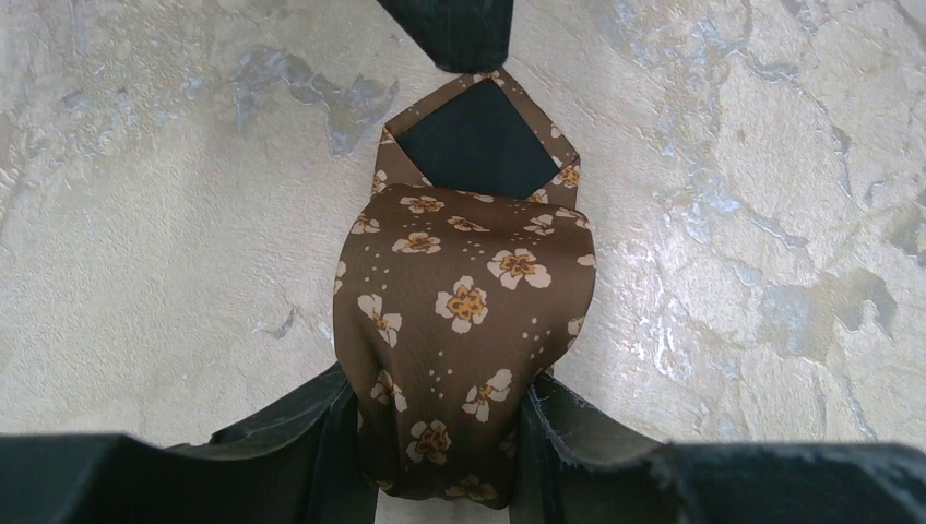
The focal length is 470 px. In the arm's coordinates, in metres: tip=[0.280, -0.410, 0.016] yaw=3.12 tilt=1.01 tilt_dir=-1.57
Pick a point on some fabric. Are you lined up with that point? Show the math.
Fabric: pixel (464, 284)
Where the gripper would land, going straight down: (445, 341)
Offset right in the image ≈ 0.008 m
Offset up in the image ≈ 0.011 m
Image right, in the arm's axes = (cos(yaw), sin(yaw)) = (cos(3.12), sin(3.12)) = (-1.000, 0.022)
Image up, in the arm's axes = (-sin(yaw), cos(yaw)) = (-0.022, -1.000)
Move = offset right × image right + offset up × image up = 0.008 × (-1.000, 0.022) + 0.011 × (-0.022, -1.000) = (-0.008, -0.011) m
Goal = tip + move = (0.280, -0.410) + (-0.008, -0.011) = (0.272, -0.421) m
Length of the move = √((-0.008)² + (-0.011)²) = 0.014 m
Lined up (within 0.02 m)? 0.014 < 0.02, so yes
